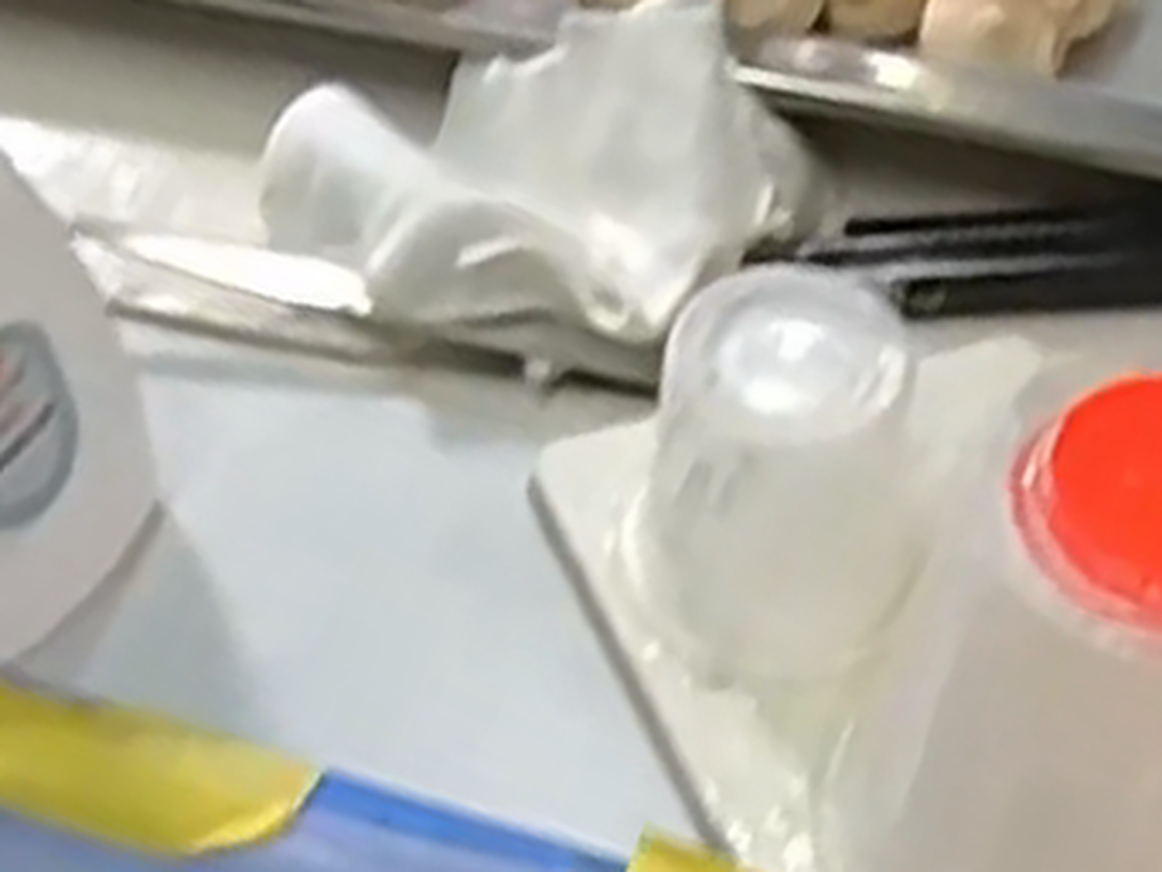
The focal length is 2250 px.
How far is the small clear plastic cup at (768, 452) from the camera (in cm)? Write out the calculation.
Edges: (825, 268), (733, 686)
Actual size: about 5.0 cm
Size in pixels = sqrt((825 - 733)^2 + (686 - 268)^2) = 428 px
Distance from the camera = focal length * actual size / size in pixels = 2250 * 5.0 / 428 = 26.3 cm
